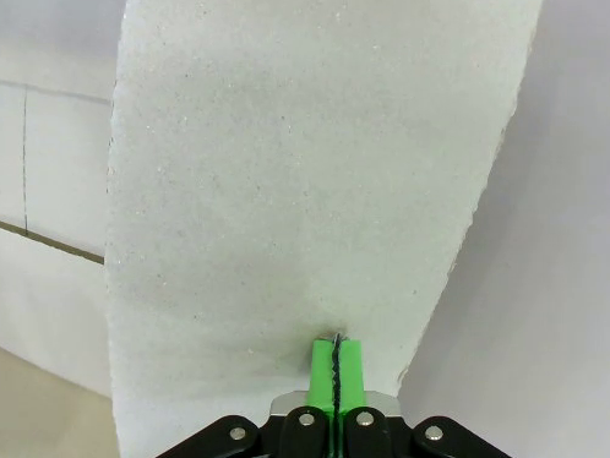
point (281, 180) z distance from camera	11.0cm.
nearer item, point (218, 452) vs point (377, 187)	Point (218, 452).
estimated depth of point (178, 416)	14.4cm.
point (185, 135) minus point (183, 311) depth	-2.2cm.
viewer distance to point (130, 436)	14.8cm.
